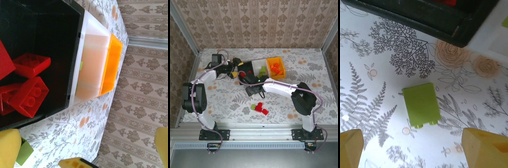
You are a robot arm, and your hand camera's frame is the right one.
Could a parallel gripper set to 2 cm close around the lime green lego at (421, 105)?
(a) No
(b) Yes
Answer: a
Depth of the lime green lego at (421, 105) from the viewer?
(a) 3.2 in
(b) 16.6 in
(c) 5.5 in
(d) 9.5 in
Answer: c
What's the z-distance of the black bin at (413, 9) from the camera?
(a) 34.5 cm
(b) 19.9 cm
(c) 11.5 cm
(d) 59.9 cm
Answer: c
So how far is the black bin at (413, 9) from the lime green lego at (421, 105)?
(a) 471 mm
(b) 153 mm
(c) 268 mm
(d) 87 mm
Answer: d
